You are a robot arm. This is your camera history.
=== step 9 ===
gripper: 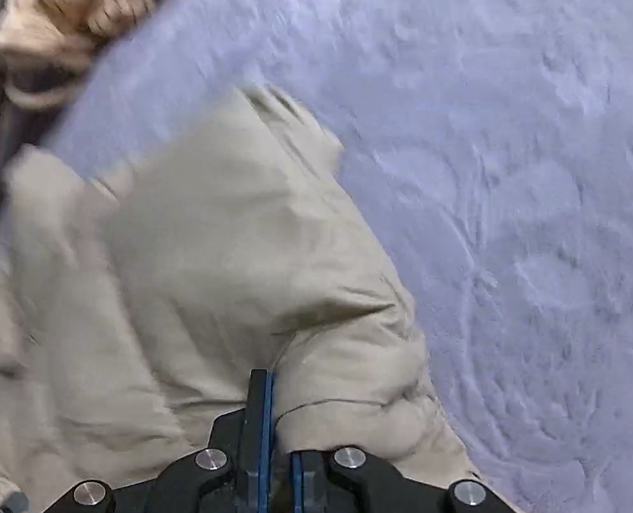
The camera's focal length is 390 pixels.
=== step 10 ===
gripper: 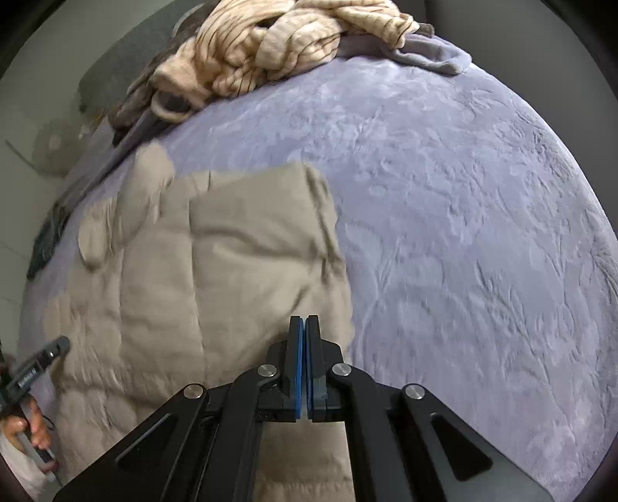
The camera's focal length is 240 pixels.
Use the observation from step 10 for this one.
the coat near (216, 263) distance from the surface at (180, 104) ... 489 millimeters
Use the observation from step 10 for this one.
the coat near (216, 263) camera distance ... 159 millimeters
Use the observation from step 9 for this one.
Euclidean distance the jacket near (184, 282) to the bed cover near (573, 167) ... 171 millimeters
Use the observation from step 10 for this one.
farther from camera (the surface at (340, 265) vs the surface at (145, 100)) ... the surface at (145, 100)
